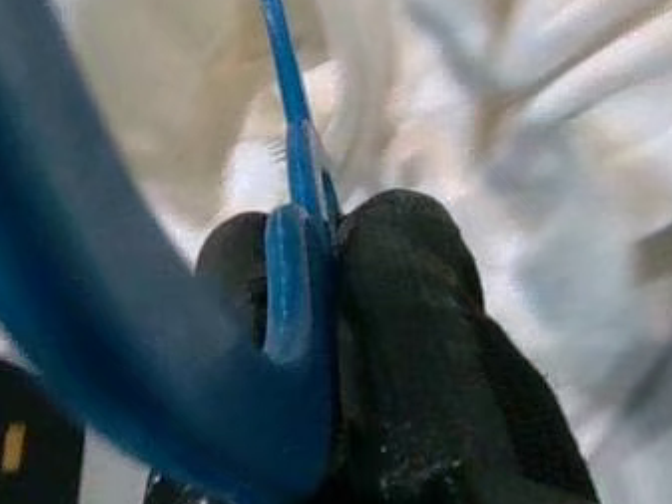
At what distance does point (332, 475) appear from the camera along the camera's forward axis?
6.3cm

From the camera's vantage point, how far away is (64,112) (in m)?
0.049

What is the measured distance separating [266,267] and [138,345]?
0.019 m

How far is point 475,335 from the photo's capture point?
0.222 feet

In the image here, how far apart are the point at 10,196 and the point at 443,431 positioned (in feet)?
0.112

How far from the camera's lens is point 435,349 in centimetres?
6.5

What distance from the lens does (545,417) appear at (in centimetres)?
6.5

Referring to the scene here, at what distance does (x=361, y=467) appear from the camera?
62mm

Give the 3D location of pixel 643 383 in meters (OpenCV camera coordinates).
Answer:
(0.069, 0.029, 0.191)

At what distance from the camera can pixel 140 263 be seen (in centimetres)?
5.6

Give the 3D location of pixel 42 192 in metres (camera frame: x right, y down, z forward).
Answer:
(-0.018, -0.004, 0.048)

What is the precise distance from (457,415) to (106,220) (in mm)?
29

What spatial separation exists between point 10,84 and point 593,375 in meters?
0.176

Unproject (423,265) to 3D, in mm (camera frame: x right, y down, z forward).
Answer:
(8, 1, 74)

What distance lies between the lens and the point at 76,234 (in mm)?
50

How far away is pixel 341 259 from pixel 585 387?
13.7 cm

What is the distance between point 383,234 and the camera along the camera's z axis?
79 millimetres
